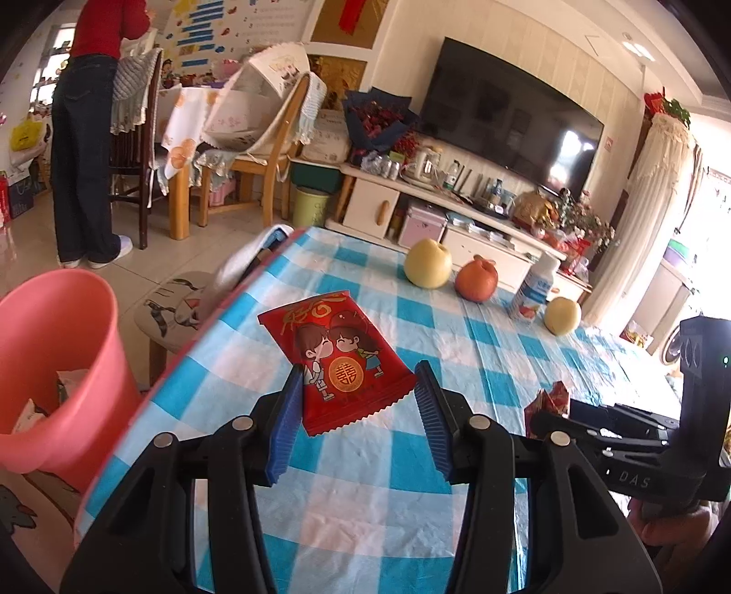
> what is distance of the cartoon couple at pixel (313,343) to the camera
(Unit: cm) A rough figure will do. Tell me briefly.
Around 13 centimeters.
> How far is point (454,374) from me, looking through this camera, in cm? A rough figure will do. Tell me briefly.
Close to 30 centimeters.
> Do you think the stool at pixel (175,306) or point (482,208) is closer to the camera? Tell me briefly.
The stool at pixel (175,306), it seems.
